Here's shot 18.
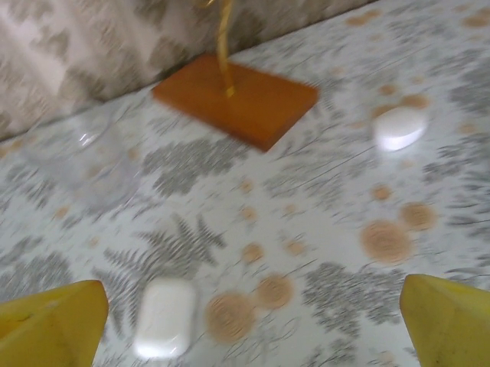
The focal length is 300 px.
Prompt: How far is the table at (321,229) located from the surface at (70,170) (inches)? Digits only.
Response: 9.1

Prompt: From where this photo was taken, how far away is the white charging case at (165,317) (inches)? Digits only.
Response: 8.7

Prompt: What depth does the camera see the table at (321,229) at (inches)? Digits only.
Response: 10.8

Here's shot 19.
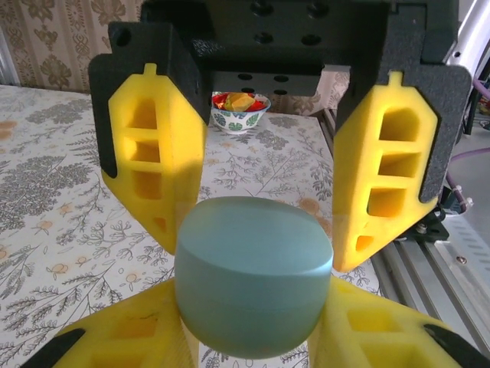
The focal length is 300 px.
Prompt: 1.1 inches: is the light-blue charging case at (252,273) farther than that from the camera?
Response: Yes

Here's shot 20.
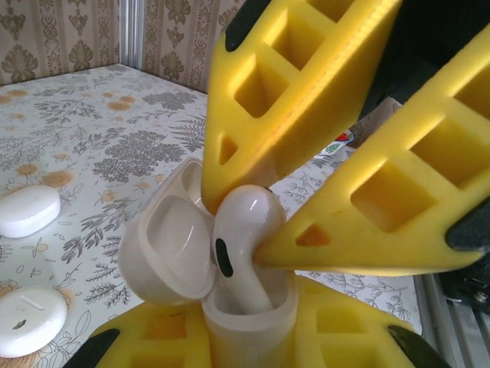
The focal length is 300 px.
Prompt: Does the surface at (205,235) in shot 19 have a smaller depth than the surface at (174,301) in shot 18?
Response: Yes

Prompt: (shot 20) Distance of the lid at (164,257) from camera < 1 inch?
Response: No

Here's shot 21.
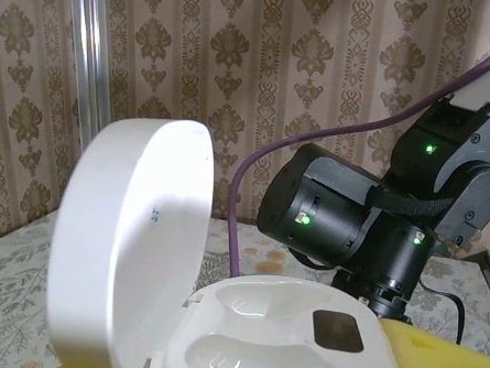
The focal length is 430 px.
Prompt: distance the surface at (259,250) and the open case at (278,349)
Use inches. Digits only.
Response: 23.3

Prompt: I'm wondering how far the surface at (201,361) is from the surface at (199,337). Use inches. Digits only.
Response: 0.2

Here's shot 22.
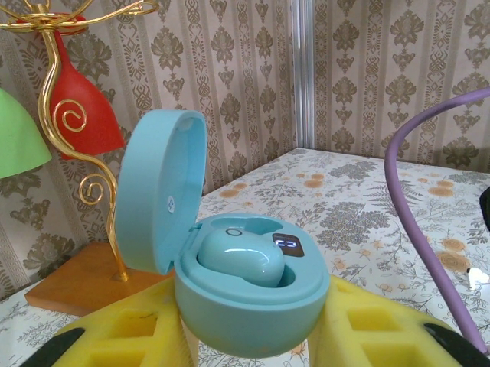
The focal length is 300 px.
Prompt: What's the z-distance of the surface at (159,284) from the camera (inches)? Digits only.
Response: 3.2

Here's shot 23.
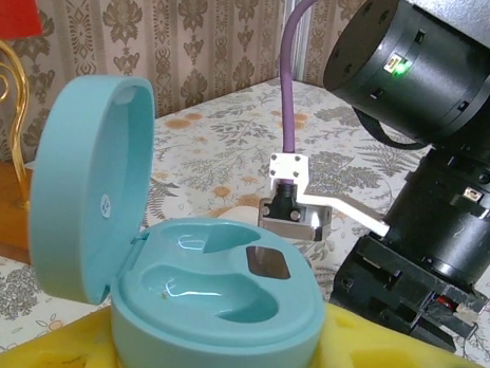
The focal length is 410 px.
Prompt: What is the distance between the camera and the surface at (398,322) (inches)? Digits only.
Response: 8.1

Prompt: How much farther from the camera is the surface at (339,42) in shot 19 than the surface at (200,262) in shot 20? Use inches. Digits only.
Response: 1.3

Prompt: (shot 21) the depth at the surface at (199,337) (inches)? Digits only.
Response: 2.7

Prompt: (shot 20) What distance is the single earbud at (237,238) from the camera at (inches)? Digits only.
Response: 2.4

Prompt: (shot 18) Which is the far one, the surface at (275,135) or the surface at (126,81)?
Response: surface at (126,81)

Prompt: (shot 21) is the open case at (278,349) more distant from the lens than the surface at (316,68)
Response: No

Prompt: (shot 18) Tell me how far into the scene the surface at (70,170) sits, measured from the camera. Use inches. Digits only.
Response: 10.2

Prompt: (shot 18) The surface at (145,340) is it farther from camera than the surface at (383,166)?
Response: No

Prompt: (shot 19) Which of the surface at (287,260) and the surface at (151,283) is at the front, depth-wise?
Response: surface at (287,260)

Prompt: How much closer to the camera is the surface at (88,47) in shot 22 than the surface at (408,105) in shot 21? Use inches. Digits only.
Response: 9.0

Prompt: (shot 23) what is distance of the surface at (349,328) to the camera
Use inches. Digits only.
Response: 3.0

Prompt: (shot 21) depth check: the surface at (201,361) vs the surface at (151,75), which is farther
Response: surface at (151,75)

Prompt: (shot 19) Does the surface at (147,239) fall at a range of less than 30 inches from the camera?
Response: Yes

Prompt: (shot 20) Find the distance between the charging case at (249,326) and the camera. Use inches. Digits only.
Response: 2.2

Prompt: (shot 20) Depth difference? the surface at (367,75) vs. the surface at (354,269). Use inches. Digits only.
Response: 0.9

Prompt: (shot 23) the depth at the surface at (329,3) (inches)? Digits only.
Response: 32.8

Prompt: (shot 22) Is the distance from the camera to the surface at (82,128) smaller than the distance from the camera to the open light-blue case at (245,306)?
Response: No

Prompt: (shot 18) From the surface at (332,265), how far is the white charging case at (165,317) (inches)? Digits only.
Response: 5.5

